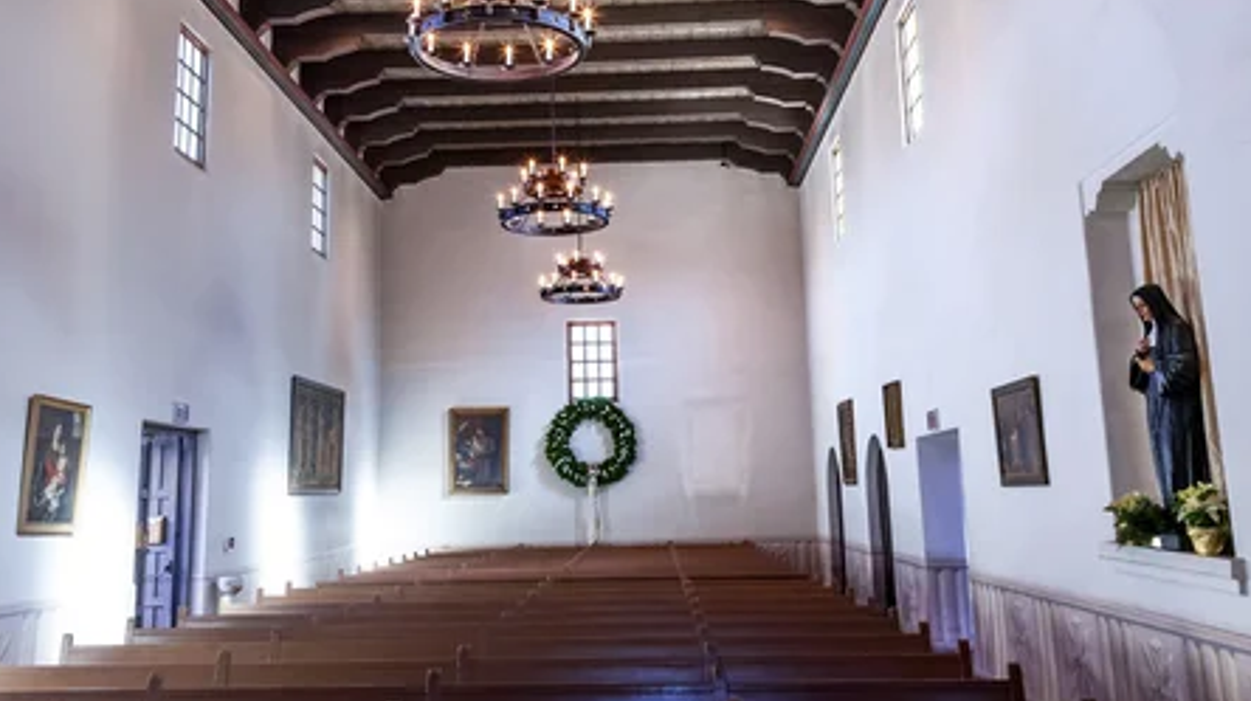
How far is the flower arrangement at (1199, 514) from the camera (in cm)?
555.9
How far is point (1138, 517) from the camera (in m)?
6.20
